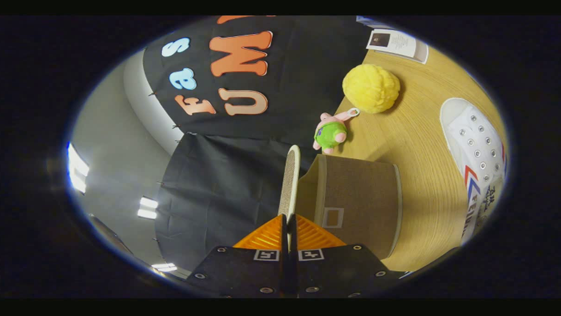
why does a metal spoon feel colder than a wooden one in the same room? metal conducts heat away from your hand faster than wood does.
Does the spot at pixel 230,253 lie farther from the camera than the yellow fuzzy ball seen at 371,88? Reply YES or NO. NO.
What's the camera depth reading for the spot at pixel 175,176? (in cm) Approx. 100cm.
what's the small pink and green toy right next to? the fabric box
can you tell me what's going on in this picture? it's a fisheye view from a gripper over a wooden surface with a fuzzy yellow ball, a small pink and green toy, a brown fabric box and a white shoe, next to black cloth with big letters on it.
